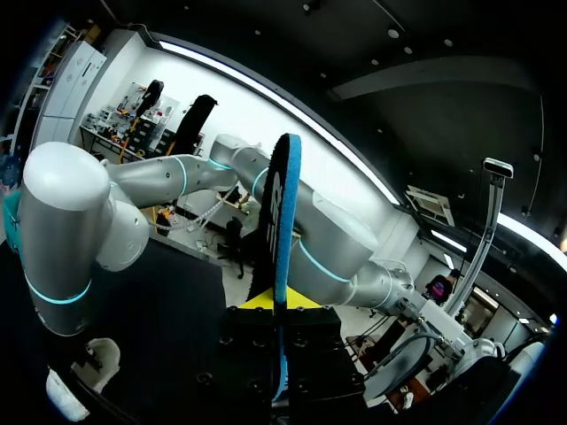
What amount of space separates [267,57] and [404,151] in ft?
10.422

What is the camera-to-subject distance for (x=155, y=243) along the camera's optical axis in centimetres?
76.4

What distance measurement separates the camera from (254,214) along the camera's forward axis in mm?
2400

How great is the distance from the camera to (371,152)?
130.14 inches

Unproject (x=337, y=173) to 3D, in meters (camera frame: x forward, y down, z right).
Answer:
(3.657, -0.909, 1.157)

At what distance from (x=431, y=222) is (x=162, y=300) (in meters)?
5.156

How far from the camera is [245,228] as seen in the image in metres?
2.404

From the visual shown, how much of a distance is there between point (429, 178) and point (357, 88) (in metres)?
2.629

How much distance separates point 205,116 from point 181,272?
74.98 inches

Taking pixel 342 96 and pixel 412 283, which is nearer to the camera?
pixel 412 283

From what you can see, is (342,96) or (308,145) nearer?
(342,96)

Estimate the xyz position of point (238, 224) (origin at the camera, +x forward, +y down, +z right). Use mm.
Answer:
(2531, 99, -591)

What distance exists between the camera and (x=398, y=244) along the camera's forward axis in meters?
4.437

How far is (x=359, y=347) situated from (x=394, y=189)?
3922mm

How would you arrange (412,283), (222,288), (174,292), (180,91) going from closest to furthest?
(412,283) → (174,292) → (222,288) → (180,91)

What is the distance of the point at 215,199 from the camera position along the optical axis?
118.82 inches

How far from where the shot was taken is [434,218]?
3.020 meters

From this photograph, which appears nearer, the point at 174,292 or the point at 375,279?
the point at 375,279

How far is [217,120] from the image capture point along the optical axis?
2645mm

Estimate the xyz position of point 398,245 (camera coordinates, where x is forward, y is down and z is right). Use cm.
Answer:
(444.5, 79.1, 324.1)

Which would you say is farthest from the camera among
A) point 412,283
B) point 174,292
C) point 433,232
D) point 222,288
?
point 433,232

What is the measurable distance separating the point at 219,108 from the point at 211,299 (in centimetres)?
295.6

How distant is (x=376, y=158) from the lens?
3.377m
